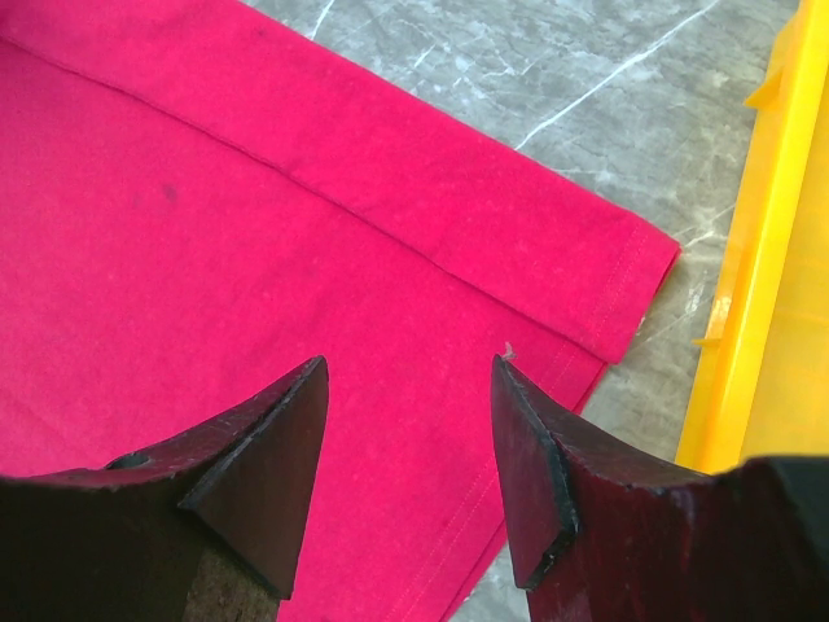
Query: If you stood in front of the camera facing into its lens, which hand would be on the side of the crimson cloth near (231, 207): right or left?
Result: right
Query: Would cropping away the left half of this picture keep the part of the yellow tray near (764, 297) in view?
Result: yes
